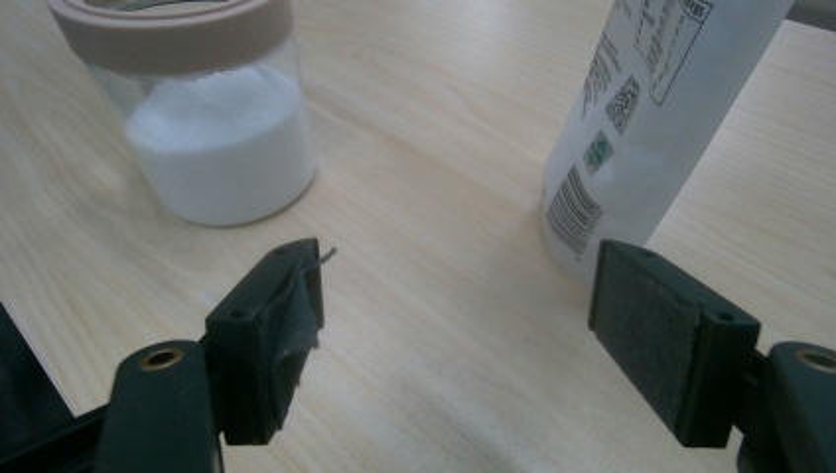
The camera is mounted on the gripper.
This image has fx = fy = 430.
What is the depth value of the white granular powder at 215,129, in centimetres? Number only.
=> 16.4
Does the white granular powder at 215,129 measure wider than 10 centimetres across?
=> No.
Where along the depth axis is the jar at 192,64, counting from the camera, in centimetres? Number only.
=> 14.1
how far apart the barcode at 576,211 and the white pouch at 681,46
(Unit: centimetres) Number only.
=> 6.9
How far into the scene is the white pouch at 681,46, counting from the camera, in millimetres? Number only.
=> 110
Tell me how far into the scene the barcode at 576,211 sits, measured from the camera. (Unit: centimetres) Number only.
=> 16.7
